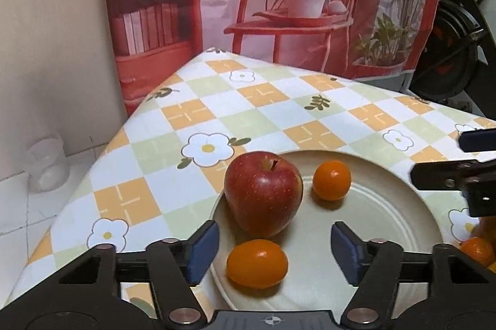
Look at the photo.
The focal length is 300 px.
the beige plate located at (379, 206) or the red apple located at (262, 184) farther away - The beige plate.
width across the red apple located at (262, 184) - 5.7 cm.
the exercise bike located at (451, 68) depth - 120.9 cm.
